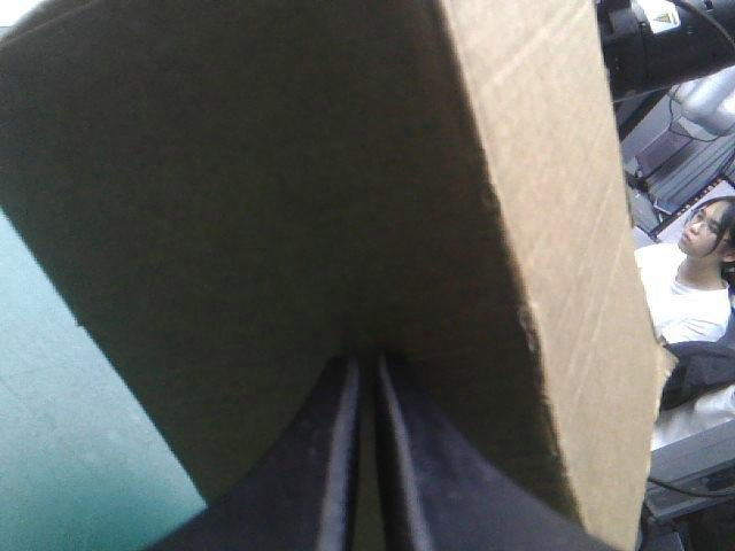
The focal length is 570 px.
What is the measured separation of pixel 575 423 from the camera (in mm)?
128

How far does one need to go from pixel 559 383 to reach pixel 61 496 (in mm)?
347

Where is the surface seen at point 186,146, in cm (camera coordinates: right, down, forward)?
(-3.3, -1.9, 10.7)

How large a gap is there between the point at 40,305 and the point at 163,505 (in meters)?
0.173

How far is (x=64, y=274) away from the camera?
0.133 metres

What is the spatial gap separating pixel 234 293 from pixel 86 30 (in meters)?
0.056

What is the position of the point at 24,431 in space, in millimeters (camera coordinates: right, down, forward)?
(-214, 117, 364)

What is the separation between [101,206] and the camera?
120mm

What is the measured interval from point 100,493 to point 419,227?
35.8 cm

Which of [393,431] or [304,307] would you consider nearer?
[393,431]

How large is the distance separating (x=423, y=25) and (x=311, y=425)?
6.3 centimetres

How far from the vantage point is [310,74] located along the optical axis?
0.093m

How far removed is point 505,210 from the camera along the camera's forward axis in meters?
0.098

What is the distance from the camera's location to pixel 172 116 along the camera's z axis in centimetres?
10.5

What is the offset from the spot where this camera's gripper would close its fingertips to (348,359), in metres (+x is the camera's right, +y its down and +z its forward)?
(-0.004, -0.009, -0.008)

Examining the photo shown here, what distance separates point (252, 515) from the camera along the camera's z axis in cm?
6.5

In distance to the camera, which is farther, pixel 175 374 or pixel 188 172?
pixel 175 374

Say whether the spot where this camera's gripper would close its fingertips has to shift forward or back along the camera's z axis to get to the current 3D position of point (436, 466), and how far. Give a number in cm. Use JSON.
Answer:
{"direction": "back", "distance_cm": 4.4}

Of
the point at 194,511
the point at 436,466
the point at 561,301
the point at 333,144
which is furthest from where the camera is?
the point at 194,511

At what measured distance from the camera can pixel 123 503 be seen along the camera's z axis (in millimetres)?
370

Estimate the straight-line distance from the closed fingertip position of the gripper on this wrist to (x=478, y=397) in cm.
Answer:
2.2

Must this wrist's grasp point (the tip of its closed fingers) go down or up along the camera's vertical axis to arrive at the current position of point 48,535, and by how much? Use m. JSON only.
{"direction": "down", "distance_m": 0.137}

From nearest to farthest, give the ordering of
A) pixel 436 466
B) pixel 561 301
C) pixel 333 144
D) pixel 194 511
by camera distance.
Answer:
pixel 436 466
pixel 333 144
pixel 561 301
pixel 194 511

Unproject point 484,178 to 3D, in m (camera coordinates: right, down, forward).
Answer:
(0.020, -0.011, 0.094)

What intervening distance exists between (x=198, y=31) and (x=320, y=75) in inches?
0.88

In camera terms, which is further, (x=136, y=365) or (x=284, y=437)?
(x=136, y=365)

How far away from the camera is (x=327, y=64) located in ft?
0.300
